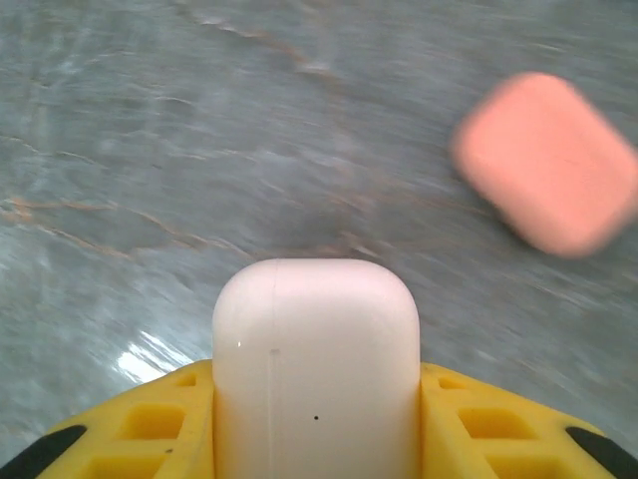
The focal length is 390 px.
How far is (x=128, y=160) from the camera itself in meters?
0.145

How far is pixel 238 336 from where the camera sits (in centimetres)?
7.5

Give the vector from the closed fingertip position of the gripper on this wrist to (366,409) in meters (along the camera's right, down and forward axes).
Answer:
(0.008, -0.002, -0.019)

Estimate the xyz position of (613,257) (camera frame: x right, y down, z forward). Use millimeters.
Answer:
(110, 8, 146)

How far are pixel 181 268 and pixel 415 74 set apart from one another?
0.373 feet

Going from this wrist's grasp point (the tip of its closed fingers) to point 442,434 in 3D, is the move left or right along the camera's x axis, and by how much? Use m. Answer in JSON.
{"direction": "right", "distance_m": 0.019}

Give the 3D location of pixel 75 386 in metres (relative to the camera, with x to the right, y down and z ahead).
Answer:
(-0.093, 0.056, 0.144)

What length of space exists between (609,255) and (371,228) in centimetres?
9.1

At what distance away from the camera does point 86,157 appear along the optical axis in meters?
0.145

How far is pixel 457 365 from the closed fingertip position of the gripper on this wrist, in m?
0.073

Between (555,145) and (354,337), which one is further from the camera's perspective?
(555,145)

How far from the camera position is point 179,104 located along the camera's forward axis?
5.72 inches

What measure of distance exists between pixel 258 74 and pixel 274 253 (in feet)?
0.221

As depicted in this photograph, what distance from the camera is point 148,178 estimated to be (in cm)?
14.5

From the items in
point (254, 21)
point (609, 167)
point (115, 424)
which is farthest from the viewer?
point (254, 21)

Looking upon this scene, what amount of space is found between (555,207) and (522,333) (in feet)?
0.163

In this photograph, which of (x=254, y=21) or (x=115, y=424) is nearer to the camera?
(x=115, y=424)

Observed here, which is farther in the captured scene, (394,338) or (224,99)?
(224,99)

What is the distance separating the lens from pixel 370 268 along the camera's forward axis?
3.26 inches

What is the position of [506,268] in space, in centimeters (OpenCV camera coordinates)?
(6.9, 1.2, 14.5)

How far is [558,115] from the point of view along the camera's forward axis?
0.126 metres

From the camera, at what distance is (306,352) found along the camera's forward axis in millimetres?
75

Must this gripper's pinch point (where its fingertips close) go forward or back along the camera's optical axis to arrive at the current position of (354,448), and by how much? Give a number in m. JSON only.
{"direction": "back", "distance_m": 0.019}

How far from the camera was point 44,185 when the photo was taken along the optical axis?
5.70 inches

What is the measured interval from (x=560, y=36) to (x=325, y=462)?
165 mm

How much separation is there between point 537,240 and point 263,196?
0.098 metres

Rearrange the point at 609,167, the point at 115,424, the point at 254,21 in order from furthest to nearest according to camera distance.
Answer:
the point at 254,21
the point at 609,167
the point at 115,424
